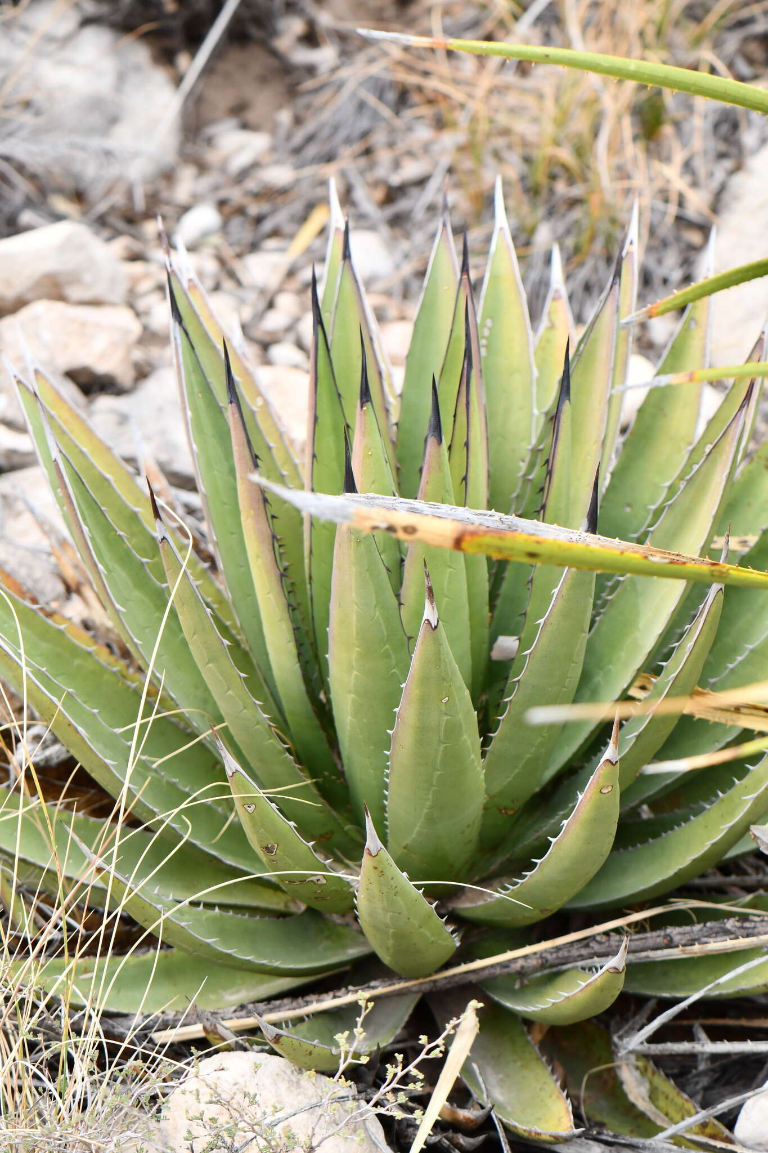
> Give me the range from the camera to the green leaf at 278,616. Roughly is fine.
Approximately 92 cm
